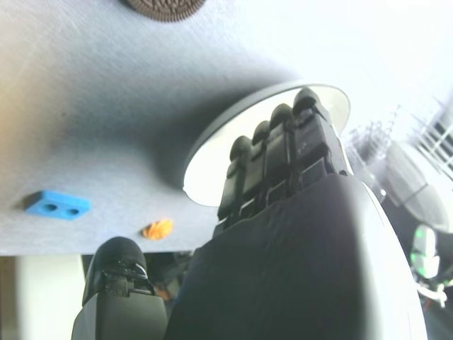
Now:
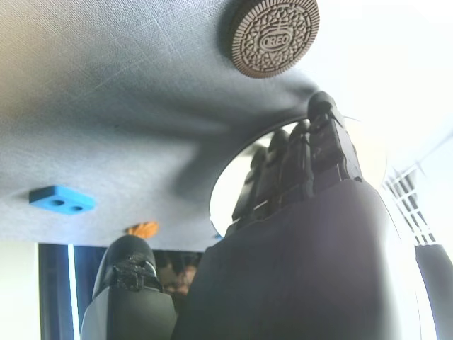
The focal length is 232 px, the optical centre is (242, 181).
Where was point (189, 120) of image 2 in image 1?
[134, 94]
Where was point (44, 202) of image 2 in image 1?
[37, 208]
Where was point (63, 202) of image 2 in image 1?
[56, 206]
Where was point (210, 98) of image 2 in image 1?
[142, 62]
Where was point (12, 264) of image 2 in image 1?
[63, 285]
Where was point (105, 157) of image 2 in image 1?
[72, 152]
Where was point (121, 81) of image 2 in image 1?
[38, 61]
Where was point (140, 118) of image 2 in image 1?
[81, 100]
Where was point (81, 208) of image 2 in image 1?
[78, 211]
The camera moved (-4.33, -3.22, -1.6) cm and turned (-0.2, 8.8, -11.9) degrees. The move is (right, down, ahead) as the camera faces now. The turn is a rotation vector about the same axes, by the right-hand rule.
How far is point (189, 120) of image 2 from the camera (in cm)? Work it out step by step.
In image 1: (134, 94)
Lens distortion: small
Without the rotation = (134, 94) rotated by (0.2, -8.8, 11.9) degrees = (110, 60)
Parallax in x = 110 - 189 = -79 px
Pixels from centre = 110 - 242 = -132 px
Depth = (focal length * move right - pixels from centre * move ahead) / parallax = (232 * (-4.33) - (-132) * (-1.6)) / (-79) = (-1004.56 - 211.2) / (-79) = -1215.76 / (-79) = 15.4 cm
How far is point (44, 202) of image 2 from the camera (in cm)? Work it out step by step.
In image 1: (37, 208)
Lens distortion: small
Without the rotation = (37, 208) rotated by (0.2, -8.8, 11.9) degrees = (-38, 157)
Parallax in x = -38 - 44 = -82 px
Pixels from centre = -38 - 242 = -280 px
Depth = (focal length * move right - pixels from centre * move ahead) / parallax = (232 * (-4.33) - (-280) * (-1.6)) / (-82) = (-1004.56 - 448) / (-82) = -1452.56 / (-82) = 17.7 cm
